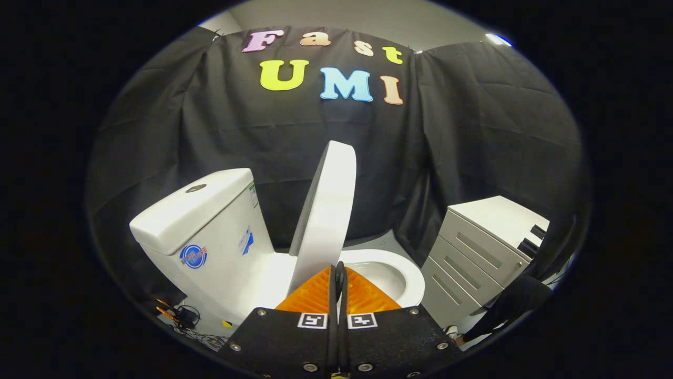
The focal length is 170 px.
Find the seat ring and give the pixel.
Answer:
(413,279)

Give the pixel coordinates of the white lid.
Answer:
[328, 205]

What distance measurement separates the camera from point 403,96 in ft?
3.38

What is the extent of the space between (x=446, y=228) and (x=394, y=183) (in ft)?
2.44

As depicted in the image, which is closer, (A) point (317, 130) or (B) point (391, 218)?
(A) point (317, 130)

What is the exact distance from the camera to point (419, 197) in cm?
114.8

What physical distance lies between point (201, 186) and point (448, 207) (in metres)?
0.67

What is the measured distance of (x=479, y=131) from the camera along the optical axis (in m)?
0.70

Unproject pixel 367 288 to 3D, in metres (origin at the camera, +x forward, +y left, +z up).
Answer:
(0.101, -0.018, -0.072)

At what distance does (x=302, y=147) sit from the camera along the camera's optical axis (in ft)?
3.08

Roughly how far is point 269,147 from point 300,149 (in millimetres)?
179

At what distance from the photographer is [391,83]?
38.42 inches

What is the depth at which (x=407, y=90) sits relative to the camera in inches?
40.25

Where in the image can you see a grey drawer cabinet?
(486, 245)

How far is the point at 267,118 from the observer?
83.3cm

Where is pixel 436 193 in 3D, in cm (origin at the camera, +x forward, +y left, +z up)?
(103.3, -64.0, 2.3)

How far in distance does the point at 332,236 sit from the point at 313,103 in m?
1.01

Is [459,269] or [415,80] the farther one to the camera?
[415,80]

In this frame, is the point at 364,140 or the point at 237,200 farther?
the point at 364,140

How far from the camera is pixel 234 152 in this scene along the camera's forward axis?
2.705 feet
